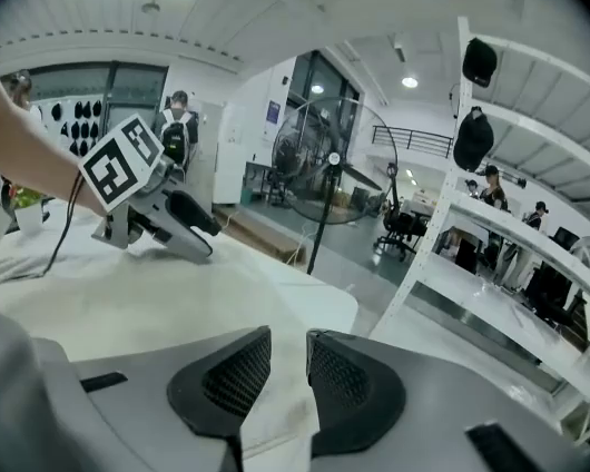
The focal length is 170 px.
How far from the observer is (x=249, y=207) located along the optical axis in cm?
282.7

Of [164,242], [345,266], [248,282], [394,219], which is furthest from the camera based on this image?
[394,219]

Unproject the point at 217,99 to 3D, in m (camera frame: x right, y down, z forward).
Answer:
(-1.291, -2.356, 2.307)

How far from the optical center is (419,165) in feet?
16.550

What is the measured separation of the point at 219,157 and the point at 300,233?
5.881 ft

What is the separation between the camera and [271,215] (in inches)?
102.83

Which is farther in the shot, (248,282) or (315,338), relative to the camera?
(248,282)

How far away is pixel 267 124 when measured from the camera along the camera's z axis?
10.380ft

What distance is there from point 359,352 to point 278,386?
9.4 cm

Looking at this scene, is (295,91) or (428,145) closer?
(295,91)

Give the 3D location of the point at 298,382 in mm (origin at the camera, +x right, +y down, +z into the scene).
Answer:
(4, 127, 117)

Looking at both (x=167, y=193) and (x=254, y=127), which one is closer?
(x=167, y=193)

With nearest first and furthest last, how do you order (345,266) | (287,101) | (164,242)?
1. (164,242)
2. (345,266)
3. (287,101)

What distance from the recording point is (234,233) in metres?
2.106

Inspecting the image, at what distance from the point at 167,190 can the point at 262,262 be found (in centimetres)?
19.0

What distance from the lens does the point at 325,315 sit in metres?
0.205

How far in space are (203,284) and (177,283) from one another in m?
0.036

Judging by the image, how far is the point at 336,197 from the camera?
3.635ft

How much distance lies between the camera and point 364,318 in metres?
1.187

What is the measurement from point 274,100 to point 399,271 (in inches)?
150.78

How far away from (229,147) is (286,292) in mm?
2920

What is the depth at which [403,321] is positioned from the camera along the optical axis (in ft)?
3.313

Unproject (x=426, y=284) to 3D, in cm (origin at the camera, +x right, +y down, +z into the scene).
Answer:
(59.5, 20.8, 63.0)
